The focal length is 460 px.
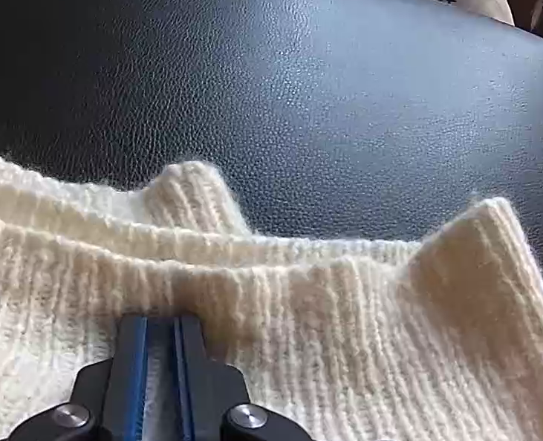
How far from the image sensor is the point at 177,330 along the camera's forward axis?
11.2 cm

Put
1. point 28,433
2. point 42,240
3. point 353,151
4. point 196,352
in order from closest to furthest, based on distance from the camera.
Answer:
1. point 28,433
2. point 196,352
3. point 42,240
4. point 353,151

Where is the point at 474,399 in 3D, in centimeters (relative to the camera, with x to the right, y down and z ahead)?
(6.3, 5.2, 11.9)

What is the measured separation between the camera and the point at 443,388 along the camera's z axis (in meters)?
0.121

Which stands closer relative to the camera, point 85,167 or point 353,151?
point 85,167

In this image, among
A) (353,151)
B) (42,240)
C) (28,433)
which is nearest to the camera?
(28,433)

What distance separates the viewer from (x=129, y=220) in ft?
0.441

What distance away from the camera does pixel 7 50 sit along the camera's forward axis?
0.634ft

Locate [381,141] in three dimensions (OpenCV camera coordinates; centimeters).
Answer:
(4.9, -3.4, 19.5)

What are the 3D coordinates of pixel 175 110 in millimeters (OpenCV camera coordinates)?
(-40, -46, 186)

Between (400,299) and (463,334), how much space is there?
24 millimetres

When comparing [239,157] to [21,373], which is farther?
[239,157]

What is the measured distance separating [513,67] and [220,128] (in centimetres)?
20.6

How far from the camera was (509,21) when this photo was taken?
535mm

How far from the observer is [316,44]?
0.226m

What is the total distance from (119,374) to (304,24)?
208 mm

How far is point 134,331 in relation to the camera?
0.352ft

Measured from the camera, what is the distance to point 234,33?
0.221m

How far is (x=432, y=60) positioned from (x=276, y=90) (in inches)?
4.11

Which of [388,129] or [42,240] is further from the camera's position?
[388,129]

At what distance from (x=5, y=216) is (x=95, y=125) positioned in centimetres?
6.2

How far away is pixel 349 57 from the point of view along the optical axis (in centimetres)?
22.5

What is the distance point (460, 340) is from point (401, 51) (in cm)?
16.8
